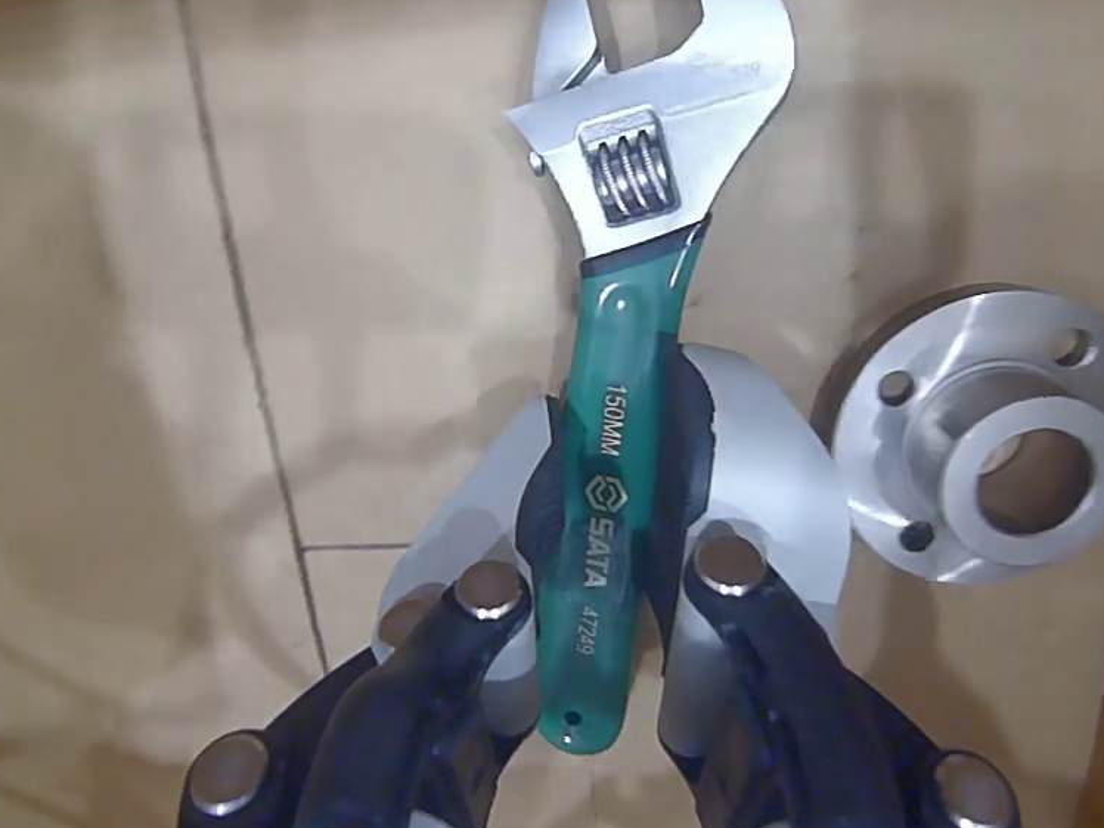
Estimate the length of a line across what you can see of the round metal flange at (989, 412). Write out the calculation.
Physical size ≈ 4.6 cm
Endpoints: (954, 297), (1036, 566)
Apparent size = √((1036 − 954)² + (566 − 297)²) = 281 px
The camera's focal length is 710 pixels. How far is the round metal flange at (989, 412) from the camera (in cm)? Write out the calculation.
Depth = focal length × physical size / apparent size = 710 × 4.6 / 281 = 11.6 cm
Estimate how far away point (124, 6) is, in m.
0.119
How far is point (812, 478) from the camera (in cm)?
9.8
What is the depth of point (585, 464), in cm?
12.0
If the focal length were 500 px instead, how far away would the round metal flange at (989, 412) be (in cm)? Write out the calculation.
Depth = focal length × physical size / apparent size = 500 × 4.6 / 281 = 8.2 cm
